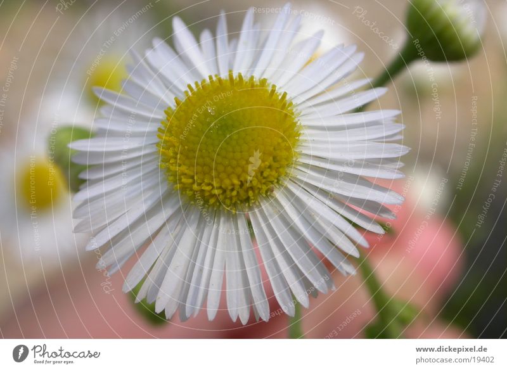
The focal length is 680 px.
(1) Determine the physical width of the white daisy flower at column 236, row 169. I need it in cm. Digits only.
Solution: 2
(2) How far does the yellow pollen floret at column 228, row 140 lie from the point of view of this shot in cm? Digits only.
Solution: 4
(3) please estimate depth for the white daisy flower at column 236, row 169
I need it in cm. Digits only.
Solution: 4
